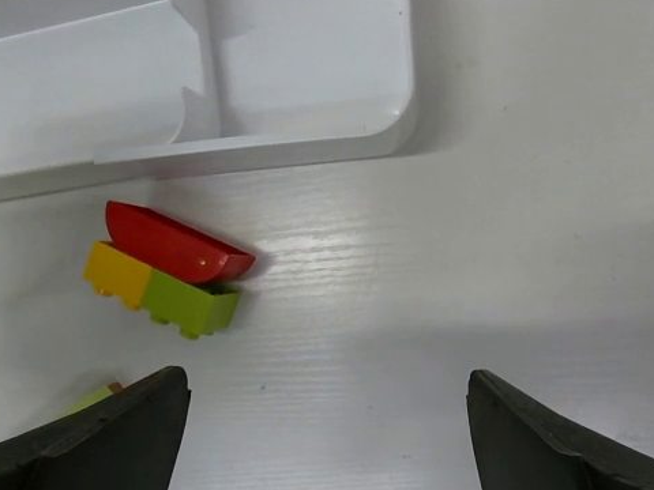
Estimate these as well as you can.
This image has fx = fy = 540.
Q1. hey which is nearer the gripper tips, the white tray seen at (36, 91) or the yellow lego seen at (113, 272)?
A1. The yellow lego

